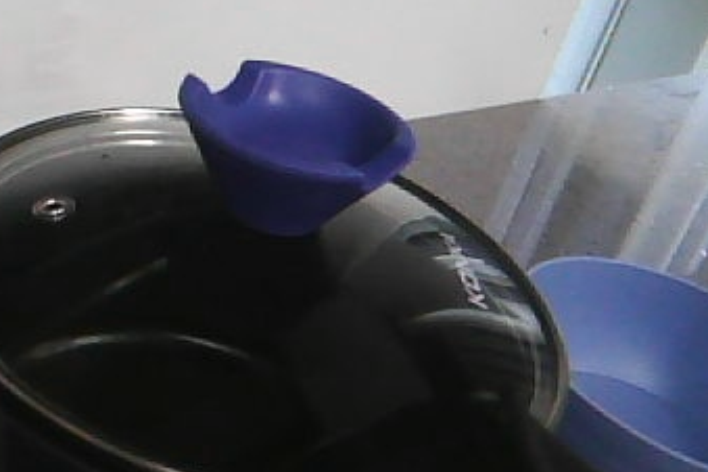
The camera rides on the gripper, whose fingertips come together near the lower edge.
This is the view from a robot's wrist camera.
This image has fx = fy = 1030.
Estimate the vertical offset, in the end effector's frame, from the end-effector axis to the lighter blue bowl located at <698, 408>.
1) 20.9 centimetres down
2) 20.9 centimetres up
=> 1
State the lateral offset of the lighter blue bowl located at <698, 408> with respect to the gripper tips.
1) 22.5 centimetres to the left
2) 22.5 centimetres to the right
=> 2
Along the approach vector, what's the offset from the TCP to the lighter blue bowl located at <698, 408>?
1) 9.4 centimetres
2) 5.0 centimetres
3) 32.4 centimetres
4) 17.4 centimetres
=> 3
